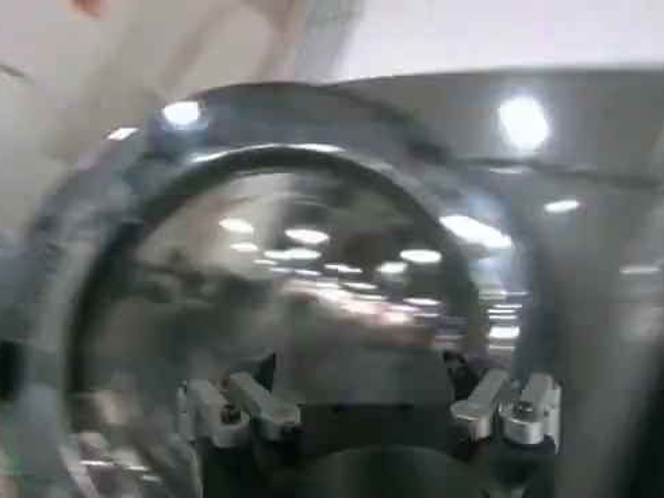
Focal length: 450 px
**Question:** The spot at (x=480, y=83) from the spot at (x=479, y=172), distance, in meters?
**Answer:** About 0.135 m apart.

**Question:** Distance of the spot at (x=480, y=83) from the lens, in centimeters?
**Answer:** Its depth is about 63.6 cm.

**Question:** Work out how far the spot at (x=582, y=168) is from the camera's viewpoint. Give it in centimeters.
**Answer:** Approximately 53.3 cm.

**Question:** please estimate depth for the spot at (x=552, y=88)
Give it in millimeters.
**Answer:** Somewhere near 575 mm.

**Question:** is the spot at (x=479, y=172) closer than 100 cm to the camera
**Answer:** yes

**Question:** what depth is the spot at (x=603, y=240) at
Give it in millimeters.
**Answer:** I'd estimate 513 mm.

